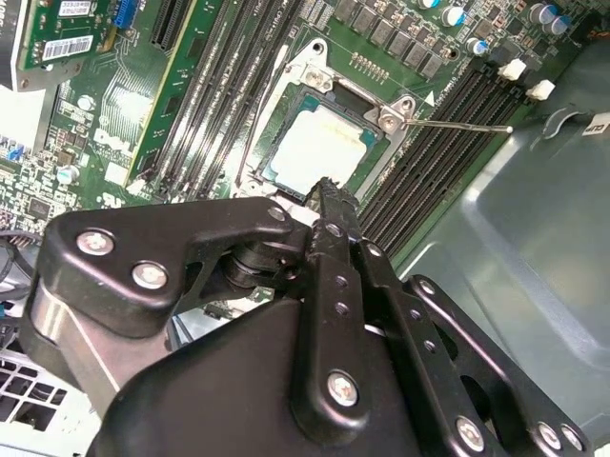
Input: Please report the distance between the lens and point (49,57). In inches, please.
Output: 5.3
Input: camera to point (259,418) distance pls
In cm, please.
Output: 5.8
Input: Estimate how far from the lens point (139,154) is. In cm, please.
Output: 18.2
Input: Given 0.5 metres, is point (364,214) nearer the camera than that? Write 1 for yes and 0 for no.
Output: 1
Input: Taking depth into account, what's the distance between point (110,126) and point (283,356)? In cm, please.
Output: 18.5
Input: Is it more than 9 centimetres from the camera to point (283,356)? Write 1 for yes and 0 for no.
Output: 0
